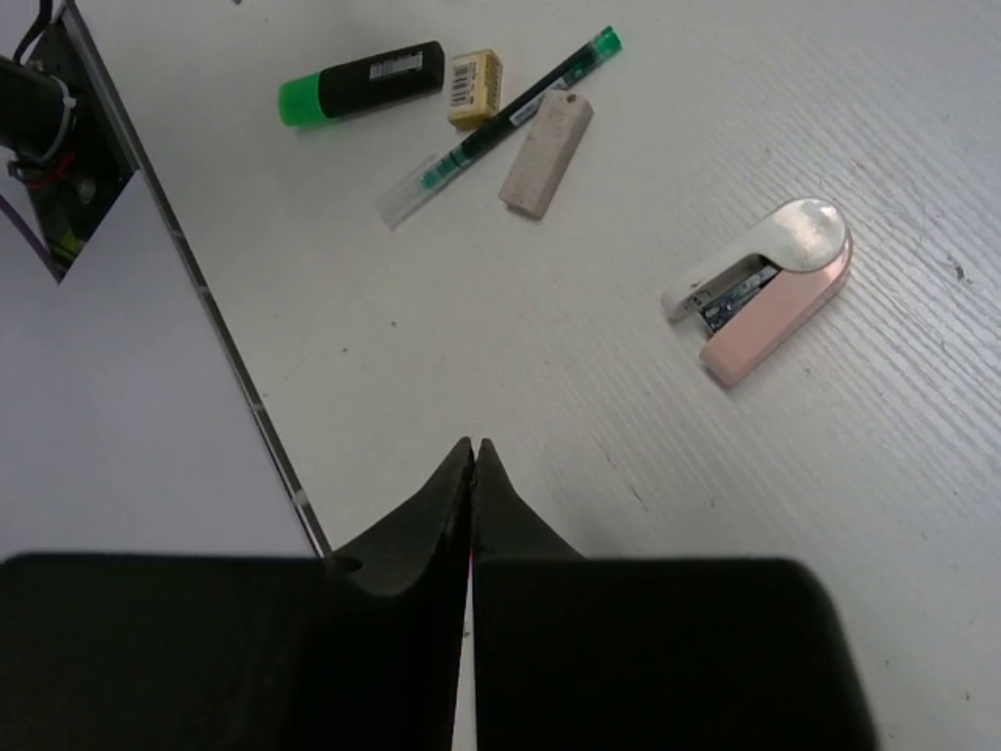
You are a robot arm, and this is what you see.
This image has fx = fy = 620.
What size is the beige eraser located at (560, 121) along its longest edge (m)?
0.057 metres

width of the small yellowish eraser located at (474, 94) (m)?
0.025 metres

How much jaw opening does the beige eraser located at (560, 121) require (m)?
0.022 metres

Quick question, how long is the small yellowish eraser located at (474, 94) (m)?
0.035 metres

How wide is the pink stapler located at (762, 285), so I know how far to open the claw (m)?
0.037 metres

